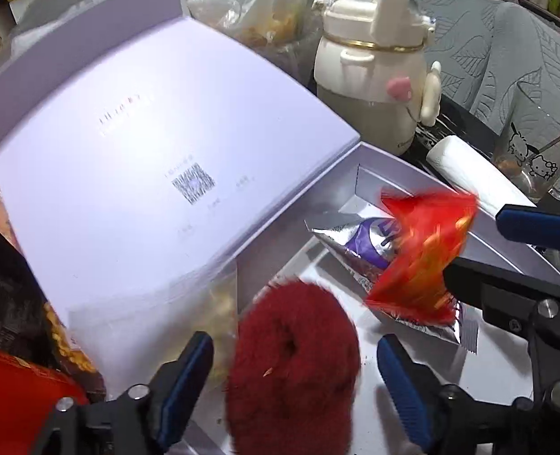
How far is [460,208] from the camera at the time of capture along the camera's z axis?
0.352 ft

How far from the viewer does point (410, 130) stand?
0.691ft

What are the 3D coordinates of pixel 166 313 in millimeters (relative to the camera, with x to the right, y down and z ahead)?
(-58, 42, 127)

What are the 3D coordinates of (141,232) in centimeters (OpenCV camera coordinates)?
(-7.5, 0.1, 13.7)

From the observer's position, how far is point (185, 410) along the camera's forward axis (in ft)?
0.233

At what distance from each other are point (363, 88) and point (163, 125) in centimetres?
14.1

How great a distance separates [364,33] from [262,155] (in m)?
0.114

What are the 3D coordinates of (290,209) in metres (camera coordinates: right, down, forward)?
(0.006, -0.011, 0.163)

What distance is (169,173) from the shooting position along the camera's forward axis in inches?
5.92

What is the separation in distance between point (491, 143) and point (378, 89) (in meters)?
0.216

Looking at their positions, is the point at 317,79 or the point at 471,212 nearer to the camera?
the point at 471,212

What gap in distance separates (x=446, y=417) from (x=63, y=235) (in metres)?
0.197

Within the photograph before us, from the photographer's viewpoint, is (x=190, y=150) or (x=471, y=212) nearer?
(x=471, y=212)

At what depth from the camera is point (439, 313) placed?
0.119m

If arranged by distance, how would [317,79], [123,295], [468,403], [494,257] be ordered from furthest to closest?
1. [317,79]
2. [494,257]
3. [123,295]
4. [468,403]

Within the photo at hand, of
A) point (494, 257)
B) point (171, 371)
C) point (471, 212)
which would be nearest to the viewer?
point (171, 371)

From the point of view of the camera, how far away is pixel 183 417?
6.8 centimetres

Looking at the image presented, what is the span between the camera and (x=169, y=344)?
12.5 cm

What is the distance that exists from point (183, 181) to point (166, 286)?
0.060 meters

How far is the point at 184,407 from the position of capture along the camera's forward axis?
71mm

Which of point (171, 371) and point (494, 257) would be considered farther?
point (494, 257)

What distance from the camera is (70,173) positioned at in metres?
0.139

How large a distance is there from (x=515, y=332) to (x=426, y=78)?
0.649 feet
